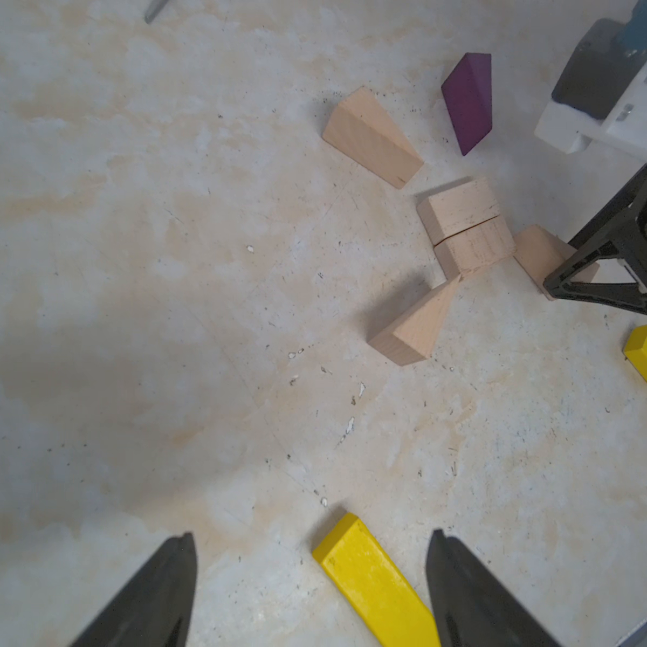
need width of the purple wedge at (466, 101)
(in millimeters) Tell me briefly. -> A gripper closing on the purple wedge at (466, 101) needs an opening of about 32 mm.
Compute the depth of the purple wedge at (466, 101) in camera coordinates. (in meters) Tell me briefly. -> The depth of the purple wedge at (466, 101) is 0.262 m.
